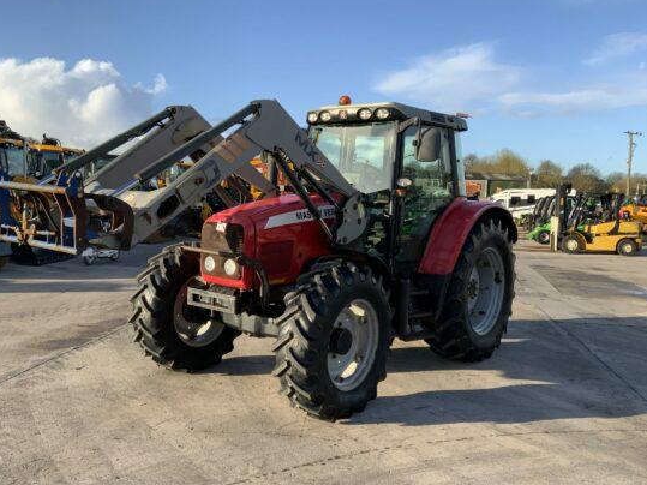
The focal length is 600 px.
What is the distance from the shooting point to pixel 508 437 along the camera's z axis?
4270 millimetres

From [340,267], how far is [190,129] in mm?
1887

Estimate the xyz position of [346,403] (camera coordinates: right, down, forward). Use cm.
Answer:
(16, 117, 437)

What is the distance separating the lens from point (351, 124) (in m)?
5.72

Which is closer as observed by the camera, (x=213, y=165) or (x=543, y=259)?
(x=213, y=165)

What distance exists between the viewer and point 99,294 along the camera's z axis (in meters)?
9.18

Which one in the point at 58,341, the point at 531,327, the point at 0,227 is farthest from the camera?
the point at 531,327

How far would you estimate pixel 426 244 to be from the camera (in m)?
5.77

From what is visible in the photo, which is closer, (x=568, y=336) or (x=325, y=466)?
(x=325, y=466)

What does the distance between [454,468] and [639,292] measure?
392 inches

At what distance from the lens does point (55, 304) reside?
838 cm

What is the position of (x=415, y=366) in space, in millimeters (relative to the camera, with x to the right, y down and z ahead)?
(897, 1209, 5891)

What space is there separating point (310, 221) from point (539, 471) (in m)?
2.39

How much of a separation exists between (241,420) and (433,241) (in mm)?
2506

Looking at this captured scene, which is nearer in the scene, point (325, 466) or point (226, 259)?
point (325, 466)

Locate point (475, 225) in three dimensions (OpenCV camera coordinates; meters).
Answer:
(1.54, -0.18, 6.13)

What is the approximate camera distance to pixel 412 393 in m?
5.11

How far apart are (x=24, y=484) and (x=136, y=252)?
12651mm

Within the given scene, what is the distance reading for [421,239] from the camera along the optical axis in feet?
19.0

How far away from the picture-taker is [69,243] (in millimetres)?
3960

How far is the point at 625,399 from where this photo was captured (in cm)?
527

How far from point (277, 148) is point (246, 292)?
3.73ft

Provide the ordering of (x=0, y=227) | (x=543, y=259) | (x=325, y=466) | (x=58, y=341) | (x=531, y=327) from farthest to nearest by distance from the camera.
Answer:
(x=543, y=259)
(x=531, y=327)
(x=58, y=341)
(x=0, y=227)
(x=325, y=466)
